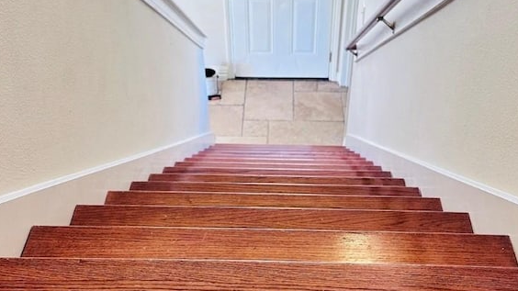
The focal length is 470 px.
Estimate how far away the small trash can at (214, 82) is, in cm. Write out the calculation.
Edge pixels: (211, 68), (214, 100)
Physical span: about 32.8 cm
Span in pixels = sqrt((214 - 211)^2 + (100 - 68)^2) = 32 px
Depth = focal length * physical span / span in pixels = 470 * 32.8 / 32 = 481.7 cm
